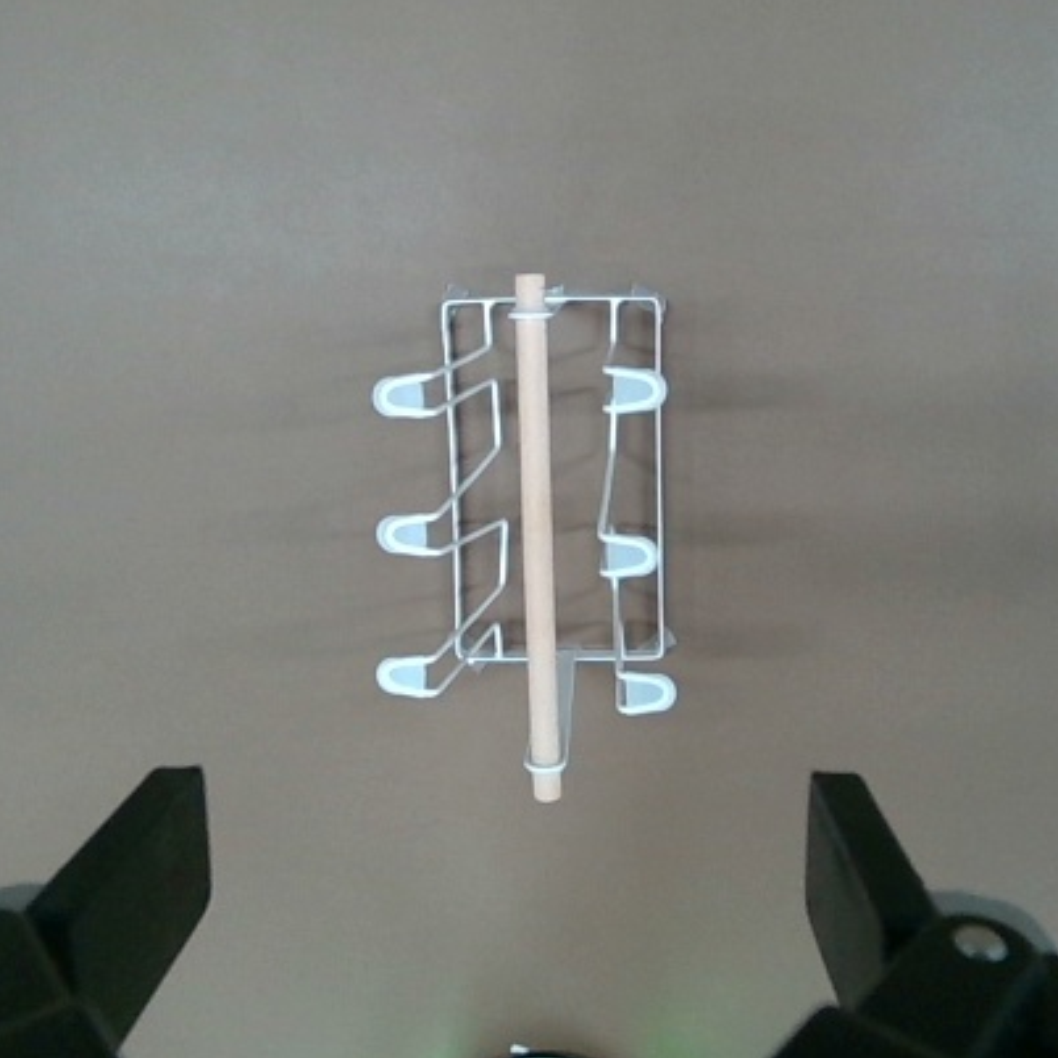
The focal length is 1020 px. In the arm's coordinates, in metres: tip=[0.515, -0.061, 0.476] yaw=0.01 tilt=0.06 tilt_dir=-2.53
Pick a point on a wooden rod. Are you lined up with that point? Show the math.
Wooden rod: pixel (530, 285)
Spot straight below the gripper: (591, 455)
Gap right in the image: about -0.021 m
Gap up in the image: about 0.098 m
Image right, in the arm's axes = (cos(yaw), sin(yaw)) = (cos(0.01), sin(0.01)) = (1.000, 0.010)
Image up, in the arm's axes = (-sin(yaw), cos(yaw)) = (-0.010, 1.000)
Move = gap right * image right + gap up * image up = -0.021 * (1.000, 0.010) + 0.098 * (-0.010, 1.000) = (-0.022, 0.098) m
Goal = tip + move = (0.515, -0.061) + (-0.022, 0.098) = (0.493, 0.037) m
Distance to move = sqrt((-0.022)^2 + 0.098^2) = 0.100 m
Lined up (within 0.02 m)? 0.100 >= 0.02, so no
